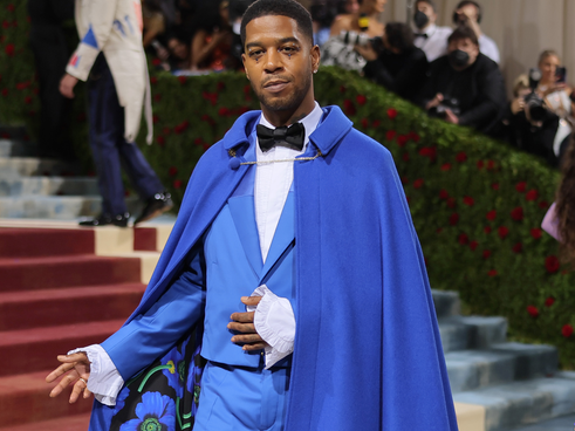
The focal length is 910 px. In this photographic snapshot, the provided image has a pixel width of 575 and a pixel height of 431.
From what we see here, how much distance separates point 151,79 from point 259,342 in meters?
6.29

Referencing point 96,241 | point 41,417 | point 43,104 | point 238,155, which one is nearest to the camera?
point 238,155

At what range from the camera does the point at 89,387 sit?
2.37 m

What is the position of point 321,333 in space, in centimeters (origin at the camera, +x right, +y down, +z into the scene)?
(8, 28, 214)

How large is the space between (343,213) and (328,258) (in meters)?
0.12

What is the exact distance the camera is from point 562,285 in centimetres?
613

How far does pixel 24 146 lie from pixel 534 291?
4.66 m

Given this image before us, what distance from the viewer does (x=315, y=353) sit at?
215cm

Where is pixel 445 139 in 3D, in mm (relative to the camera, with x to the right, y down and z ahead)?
(1143, -546, 6543)

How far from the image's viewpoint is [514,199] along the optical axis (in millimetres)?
6282

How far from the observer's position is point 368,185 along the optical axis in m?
2.24

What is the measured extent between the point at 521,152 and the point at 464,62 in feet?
3.17

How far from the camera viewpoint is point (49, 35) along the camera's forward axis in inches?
307

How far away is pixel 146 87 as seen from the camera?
247 inches

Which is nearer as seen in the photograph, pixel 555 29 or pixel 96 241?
pixel 96 241

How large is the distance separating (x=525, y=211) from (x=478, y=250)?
49 centimetres

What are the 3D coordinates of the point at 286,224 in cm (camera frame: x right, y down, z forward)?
(0, 2, 225)

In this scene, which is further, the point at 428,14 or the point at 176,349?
the point at 428,14

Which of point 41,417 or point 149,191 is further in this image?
point 149,191

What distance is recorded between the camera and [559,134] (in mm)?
6470

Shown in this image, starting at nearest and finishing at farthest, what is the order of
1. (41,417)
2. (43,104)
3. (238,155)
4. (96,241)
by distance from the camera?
(238,155)
(41,417)
(96,241)
(43,104)

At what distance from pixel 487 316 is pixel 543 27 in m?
3.30

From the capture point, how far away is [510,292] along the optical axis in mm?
6454
